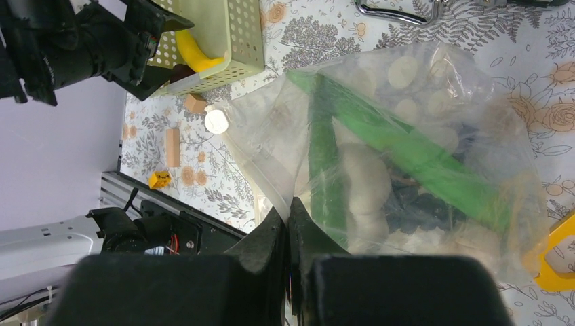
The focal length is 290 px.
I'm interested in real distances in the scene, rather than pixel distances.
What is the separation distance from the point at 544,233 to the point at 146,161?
26.65 inches

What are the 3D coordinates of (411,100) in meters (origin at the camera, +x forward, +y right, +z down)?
(0.324, 0.135, -0.073)

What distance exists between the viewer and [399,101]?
1.079 ft

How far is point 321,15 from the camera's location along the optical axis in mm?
396

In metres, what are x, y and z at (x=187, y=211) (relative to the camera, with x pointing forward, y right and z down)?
(0.564, -0.198, 0.087)

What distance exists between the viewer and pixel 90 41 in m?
0.334

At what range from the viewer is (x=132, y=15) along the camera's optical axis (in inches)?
14.54

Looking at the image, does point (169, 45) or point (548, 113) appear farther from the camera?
point (169, 45)

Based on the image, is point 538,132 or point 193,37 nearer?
point 538,132

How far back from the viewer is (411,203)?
0.276m

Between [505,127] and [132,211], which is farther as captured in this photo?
[132,211]

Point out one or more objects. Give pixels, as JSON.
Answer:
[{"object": "pale zipper strip", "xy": [262, 169]}]

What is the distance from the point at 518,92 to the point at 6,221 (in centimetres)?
92.8

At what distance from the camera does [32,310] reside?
2.259 feet

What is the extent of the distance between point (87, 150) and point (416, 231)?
0.778 metres

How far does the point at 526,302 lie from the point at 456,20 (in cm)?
29.4

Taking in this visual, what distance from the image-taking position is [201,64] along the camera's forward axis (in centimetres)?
48.4

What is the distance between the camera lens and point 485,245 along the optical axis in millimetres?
278
